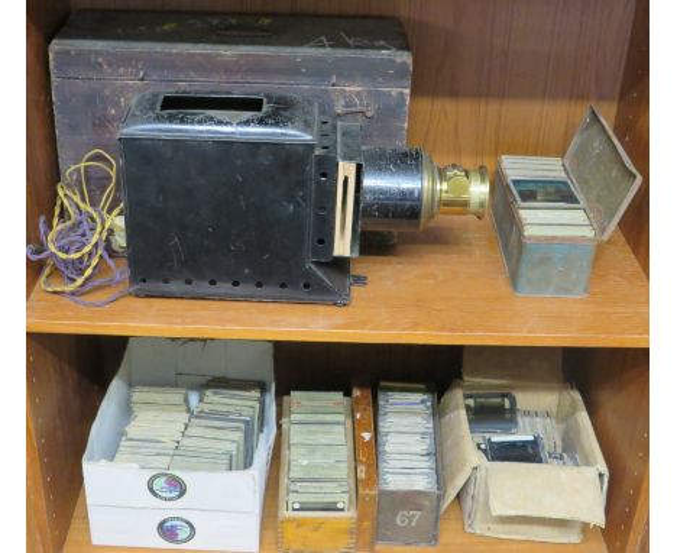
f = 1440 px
Prompt: Please, the length of the stained pine box seen at (226, 65)? (in centimetres)
Response: 48

Prompt: need width of the wooden box with number 67 seen at (411, 507)
(in centimetres)
Response: 9

Prompt: How far from the camera would you say the yellow wire seen at (86, 207) is? (in centimetres)
Response: 196

Prompt: With the gripper opened to 10 cm, will the brown cardboard box seen at (522, 482) fit between the fingers? (yes/no)
Response: no

Prompt: 20 cm: is the yellow wire seen at (86, 207) wider than that? (yes/no)
Response: no

